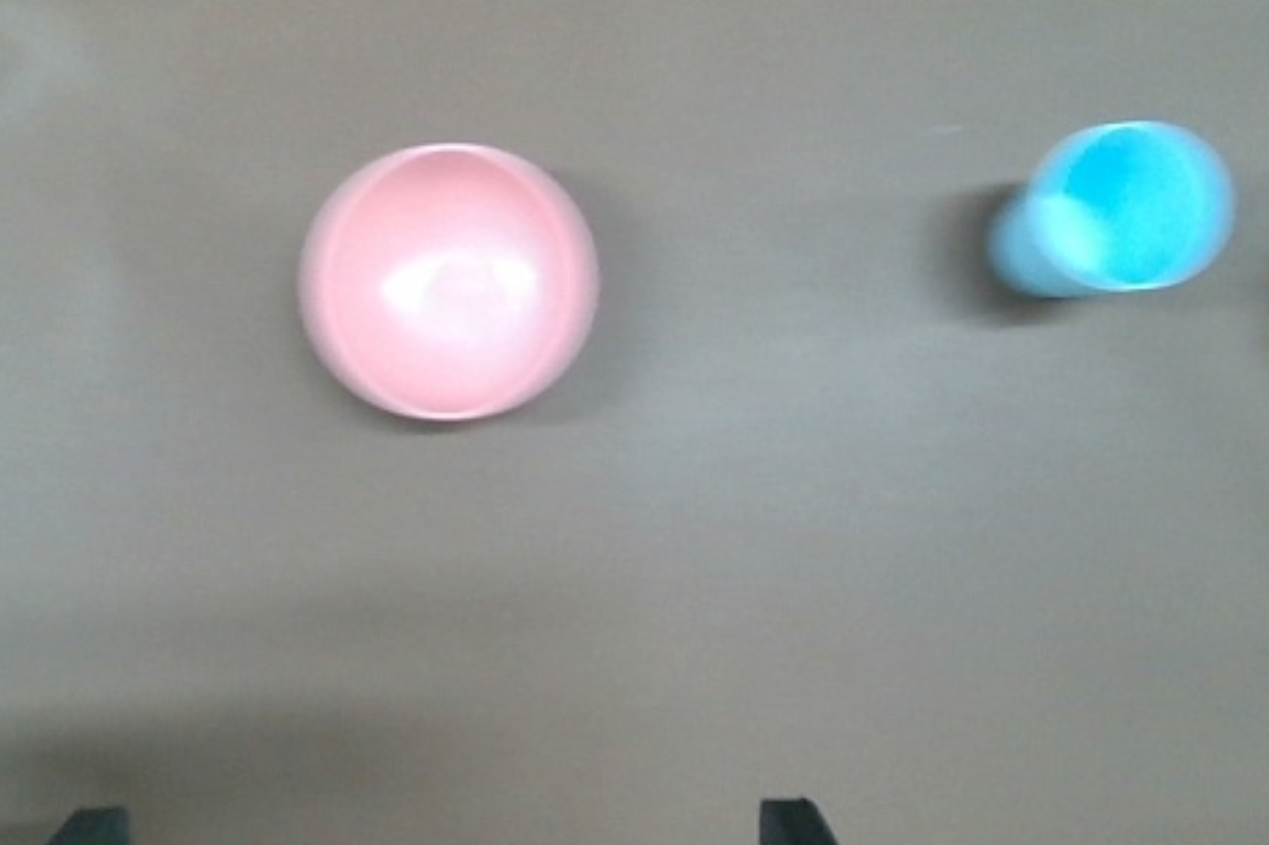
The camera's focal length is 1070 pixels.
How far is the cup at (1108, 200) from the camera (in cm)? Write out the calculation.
Actual size ≈ 8.3 cm
Edges: (1102, 124), (1117, 291)
Size in pixels = √((1117 - 1102)² + (291 - 124)²) = 168 px
Distance from the camera = focal length × actual size / size in pixels = 1070 × 8.3 / 168 = 52.9 cm
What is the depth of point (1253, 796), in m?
0.53
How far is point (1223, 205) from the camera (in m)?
0.55
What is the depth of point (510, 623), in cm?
56.4
